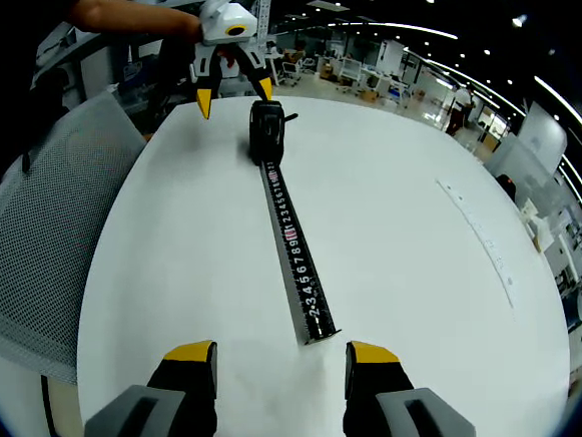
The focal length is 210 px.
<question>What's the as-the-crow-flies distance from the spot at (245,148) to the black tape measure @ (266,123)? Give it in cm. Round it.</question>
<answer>8</answer>
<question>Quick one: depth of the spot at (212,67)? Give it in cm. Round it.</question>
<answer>25</answer>
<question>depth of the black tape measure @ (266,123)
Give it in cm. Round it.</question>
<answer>26</answer>
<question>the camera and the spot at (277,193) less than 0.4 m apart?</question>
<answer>yes</answer>
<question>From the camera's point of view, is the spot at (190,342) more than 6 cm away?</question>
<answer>yes</answer>
